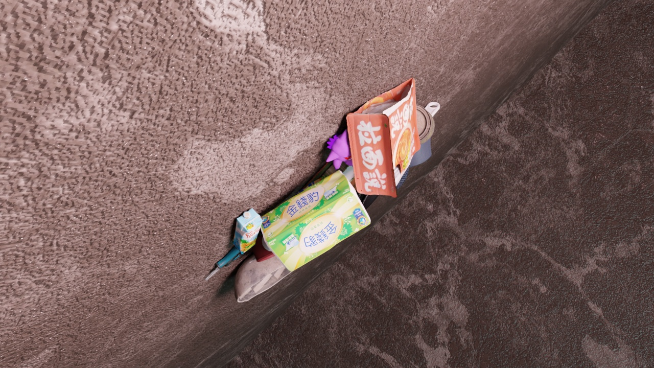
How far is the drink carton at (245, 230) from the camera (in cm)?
89.1
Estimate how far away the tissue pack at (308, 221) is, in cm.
93.0
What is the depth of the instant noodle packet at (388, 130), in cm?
91.0
